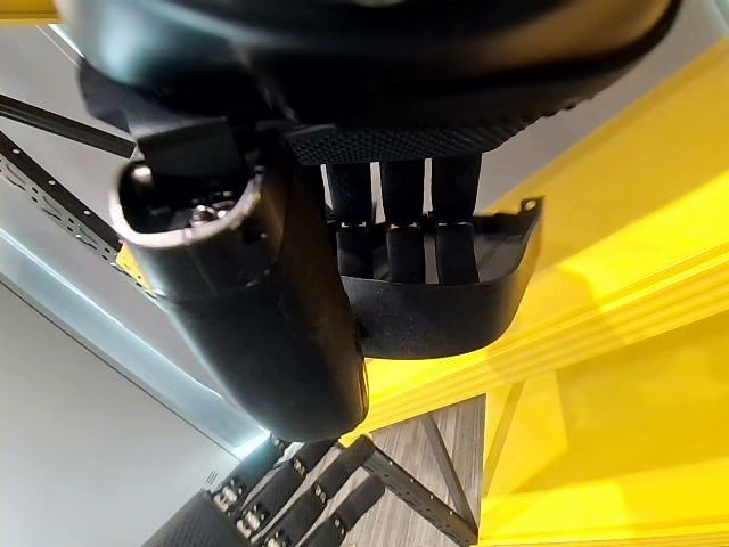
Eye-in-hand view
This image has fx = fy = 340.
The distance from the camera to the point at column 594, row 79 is 5 centimeters.
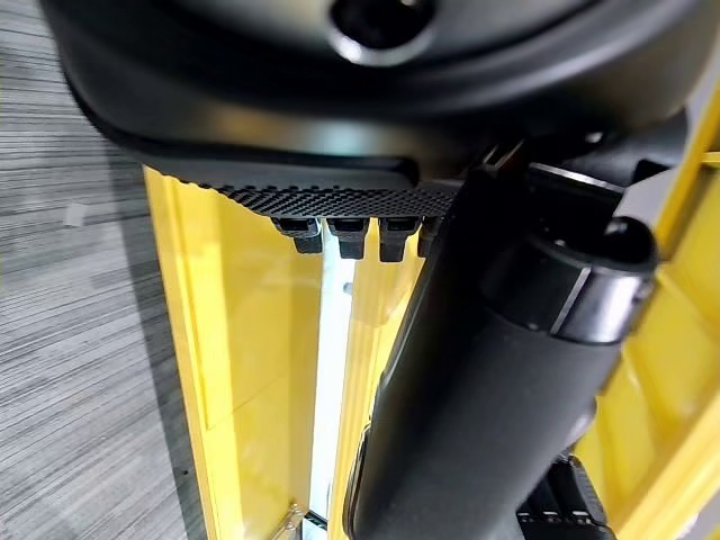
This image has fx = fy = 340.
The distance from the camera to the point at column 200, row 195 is 60 centimeters.
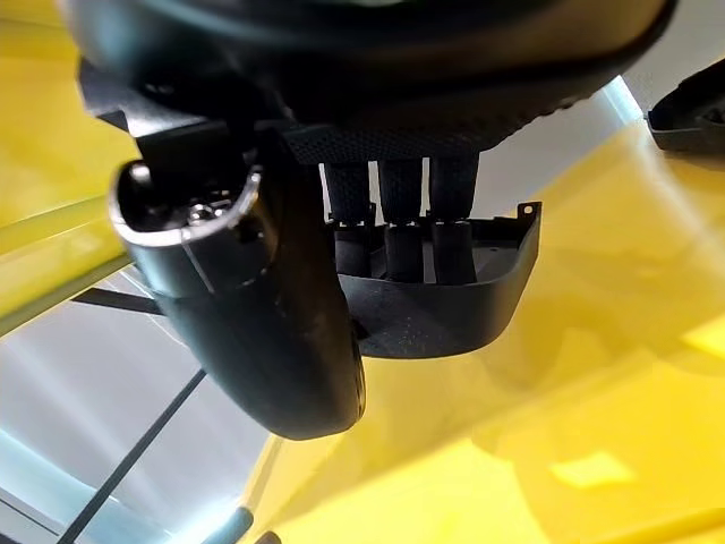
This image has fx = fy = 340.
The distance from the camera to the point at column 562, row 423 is 20 centimeters.
